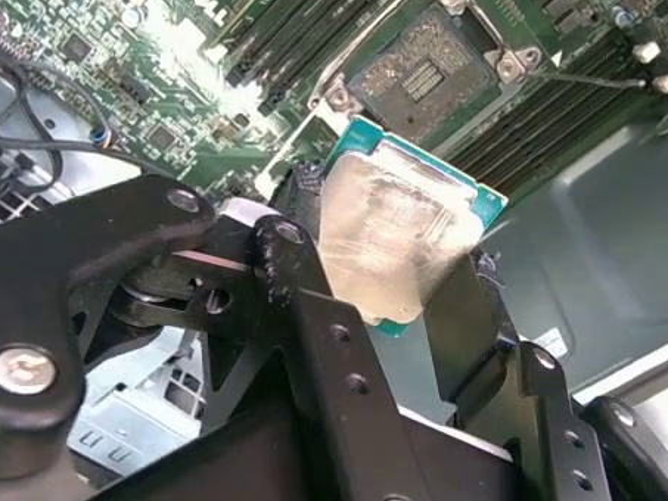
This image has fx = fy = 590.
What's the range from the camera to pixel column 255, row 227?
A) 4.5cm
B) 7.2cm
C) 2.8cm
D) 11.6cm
D)
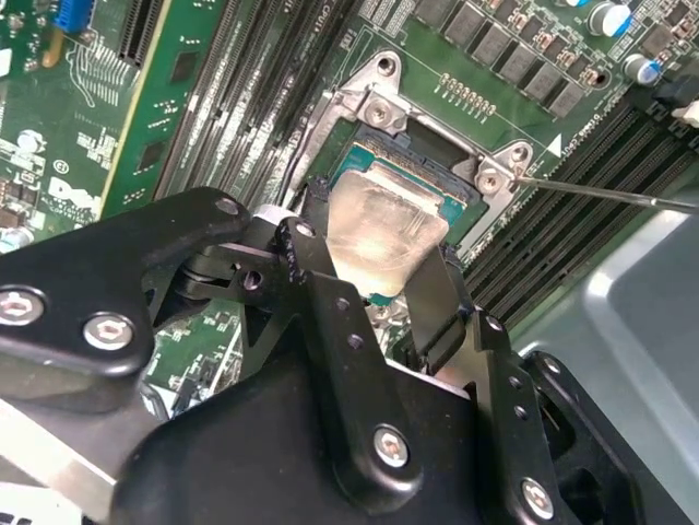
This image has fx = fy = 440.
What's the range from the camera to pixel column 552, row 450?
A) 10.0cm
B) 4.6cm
A)
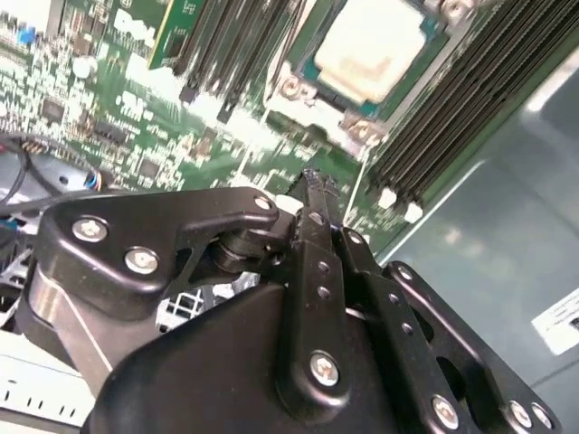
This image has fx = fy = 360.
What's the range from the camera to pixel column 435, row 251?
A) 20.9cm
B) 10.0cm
A)
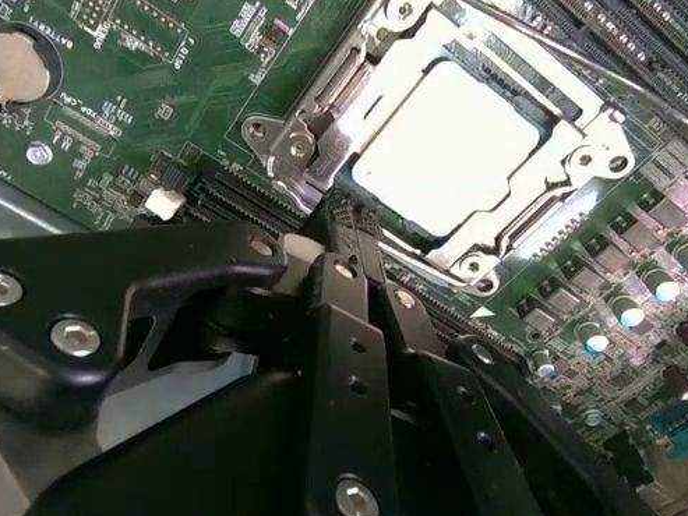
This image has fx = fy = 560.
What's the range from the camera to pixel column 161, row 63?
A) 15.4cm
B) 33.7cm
A)
